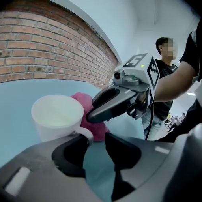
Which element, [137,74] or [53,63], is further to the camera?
[53,63]

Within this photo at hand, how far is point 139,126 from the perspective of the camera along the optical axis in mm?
314

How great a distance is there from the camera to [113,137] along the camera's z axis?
86 millimetres

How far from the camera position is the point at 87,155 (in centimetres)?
10.4

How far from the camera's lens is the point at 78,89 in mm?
438

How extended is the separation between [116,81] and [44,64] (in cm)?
56.2

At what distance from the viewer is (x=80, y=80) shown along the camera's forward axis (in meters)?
0.709

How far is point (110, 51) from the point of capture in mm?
851

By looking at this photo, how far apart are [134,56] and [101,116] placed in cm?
16.2

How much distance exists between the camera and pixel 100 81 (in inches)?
42.98

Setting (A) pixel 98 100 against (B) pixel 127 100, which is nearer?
(B) pixel 127 100

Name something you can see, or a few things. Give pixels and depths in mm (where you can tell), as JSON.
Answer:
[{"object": "cloth", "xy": [81, 102], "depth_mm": 108}, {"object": "mug", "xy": [59, 116]}]

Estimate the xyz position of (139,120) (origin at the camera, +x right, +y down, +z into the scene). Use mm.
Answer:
(280, 139, 381)

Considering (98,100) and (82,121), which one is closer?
(82,121)

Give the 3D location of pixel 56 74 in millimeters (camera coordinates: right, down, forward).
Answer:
(-409, -251, 436)

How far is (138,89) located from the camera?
0.095 meters

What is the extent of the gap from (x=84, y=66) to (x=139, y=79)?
28.31 inches

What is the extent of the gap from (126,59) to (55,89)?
1.452 m
